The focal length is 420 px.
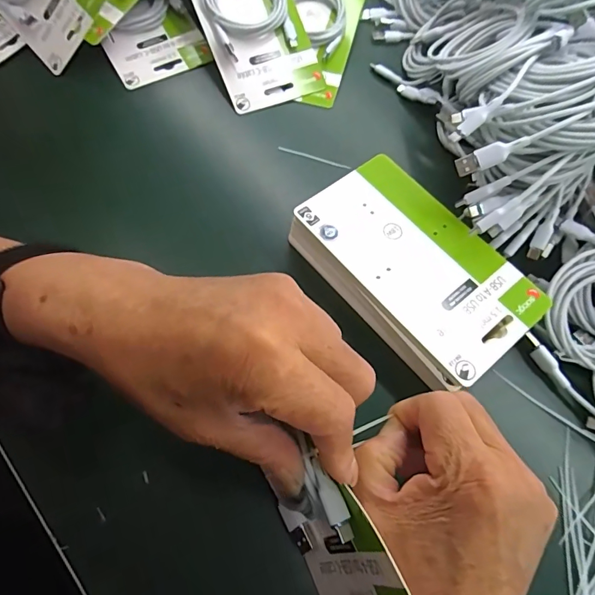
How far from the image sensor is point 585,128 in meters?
0.277

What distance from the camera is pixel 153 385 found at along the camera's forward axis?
0.178m

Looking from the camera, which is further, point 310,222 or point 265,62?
point 265,62

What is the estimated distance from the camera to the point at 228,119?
0.665 metres

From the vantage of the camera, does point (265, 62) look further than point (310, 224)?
Yes

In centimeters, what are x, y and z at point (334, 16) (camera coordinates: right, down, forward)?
(4.1, -31.2, 47.2)

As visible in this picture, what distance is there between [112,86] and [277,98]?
17.6 centimetres

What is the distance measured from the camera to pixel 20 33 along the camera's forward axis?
0.442 meters

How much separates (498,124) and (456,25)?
18.3 cm

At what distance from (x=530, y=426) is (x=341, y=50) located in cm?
40.3

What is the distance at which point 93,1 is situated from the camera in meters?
0.424

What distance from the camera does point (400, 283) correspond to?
1.021ft

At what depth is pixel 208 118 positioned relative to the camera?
656 mm

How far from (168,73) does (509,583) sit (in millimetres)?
505

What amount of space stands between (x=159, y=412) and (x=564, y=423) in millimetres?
285

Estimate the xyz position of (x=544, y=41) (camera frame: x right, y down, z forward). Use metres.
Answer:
(0.173, -0.180, 0.299)

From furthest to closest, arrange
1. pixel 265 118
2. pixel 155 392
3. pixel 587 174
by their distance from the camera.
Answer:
1. pixel 265 118
2. pixel 587 174
3. pixel 155 392

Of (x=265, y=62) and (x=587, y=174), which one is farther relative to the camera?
(x=265, y=62)

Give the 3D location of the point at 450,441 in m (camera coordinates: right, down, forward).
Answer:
(0.073, 0.068, 0.202)

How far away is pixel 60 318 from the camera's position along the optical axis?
7.47 inches

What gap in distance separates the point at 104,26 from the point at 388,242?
14.34 inches

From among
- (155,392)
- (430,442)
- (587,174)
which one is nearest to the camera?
(155,392)

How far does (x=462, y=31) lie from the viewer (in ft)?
1.319
